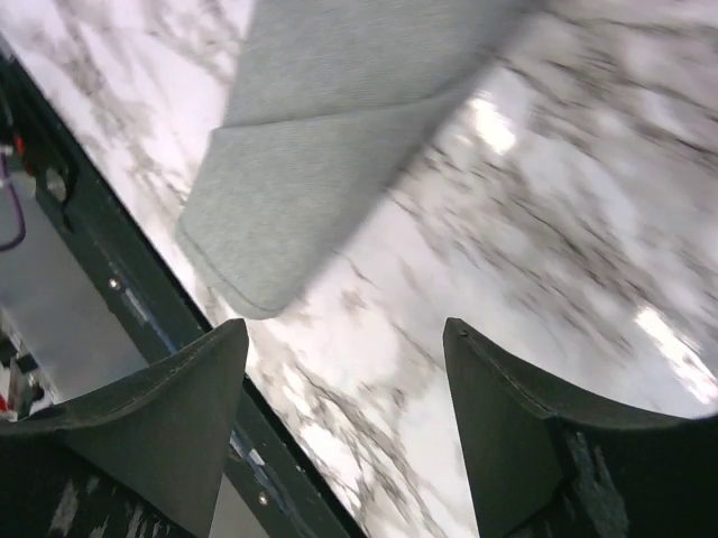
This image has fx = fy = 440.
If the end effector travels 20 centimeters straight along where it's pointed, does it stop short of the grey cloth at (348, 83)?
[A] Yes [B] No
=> B
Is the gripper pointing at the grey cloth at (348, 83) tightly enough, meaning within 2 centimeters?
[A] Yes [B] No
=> B
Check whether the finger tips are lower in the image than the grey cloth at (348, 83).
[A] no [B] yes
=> B
